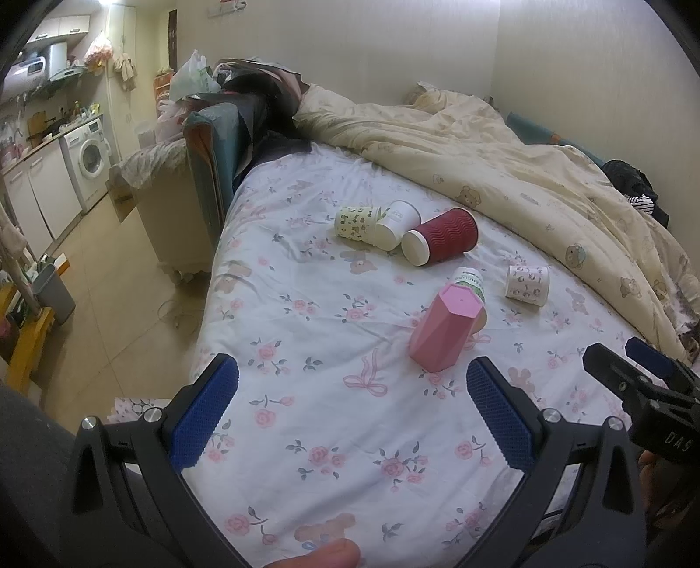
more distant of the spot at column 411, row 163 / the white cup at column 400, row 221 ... The spot at column 411, row 163
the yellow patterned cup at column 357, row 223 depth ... 434 millimeters
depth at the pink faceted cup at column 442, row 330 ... 266 millimeters
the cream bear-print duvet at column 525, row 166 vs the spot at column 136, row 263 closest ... The cream bear-print duvet at column 525, row 166
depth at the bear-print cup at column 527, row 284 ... 362 millimeters
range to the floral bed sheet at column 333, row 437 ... 226 millimeters
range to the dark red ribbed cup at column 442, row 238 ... 414 millimeters
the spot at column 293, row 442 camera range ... 214 millimeters
